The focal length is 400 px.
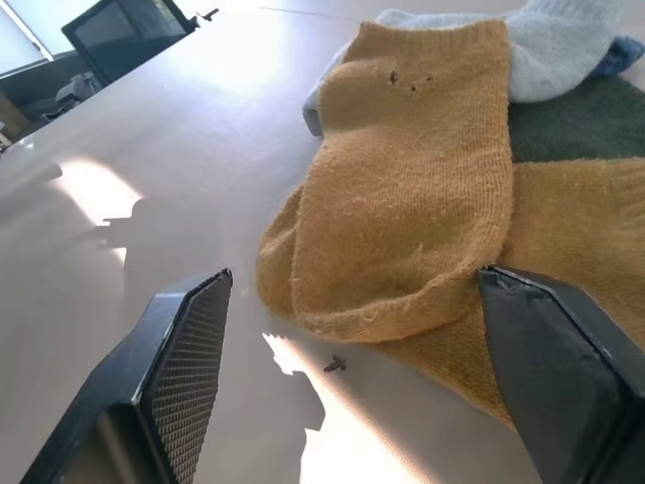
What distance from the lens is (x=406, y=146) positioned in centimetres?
15.1

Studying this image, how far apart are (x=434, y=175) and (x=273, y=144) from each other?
0.169 metres

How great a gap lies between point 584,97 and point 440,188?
0.097 meters

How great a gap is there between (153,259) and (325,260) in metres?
0.148

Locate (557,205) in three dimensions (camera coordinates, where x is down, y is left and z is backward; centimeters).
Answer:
(-1.2, -7.4, -12.2)

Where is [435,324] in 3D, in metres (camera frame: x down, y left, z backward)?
(0.022, -0.032, -0.107)

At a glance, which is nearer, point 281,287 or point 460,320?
point 460,320

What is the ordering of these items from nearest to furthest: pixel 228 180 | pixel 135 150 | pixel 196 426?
1. pixel 196 426
2. pixel 228 180
3. pixel 135 150

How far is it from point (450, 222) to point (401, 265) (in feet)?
0.062

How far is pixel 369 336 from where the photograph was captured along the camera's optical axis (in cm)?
11.0

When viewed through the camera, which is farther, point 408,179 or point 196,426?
point 408,179

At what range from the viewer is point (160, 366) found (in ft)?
0.202

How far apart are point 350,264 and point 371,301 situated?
0.049 feet

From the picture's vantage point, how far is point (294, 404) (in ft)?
0.470

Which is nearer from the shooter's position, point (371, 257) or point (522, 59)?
point (371, 257)

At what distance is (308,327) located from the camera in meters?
0.120

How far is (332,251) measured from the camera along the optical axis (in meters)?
0.128

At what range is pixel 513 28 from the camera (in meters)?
0.174

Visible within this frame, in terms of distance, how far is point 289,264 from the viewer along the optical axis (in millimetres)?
142

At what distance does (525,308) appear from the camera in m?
0.077

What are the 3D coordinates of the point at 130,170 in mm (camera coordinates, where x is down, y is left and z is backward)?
(-61, 157, -332)

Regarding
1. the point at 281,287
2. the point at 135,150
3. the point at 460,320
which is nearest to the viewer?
the point at 460,320

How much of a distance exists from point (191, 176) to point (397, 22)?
16.9 centimetres
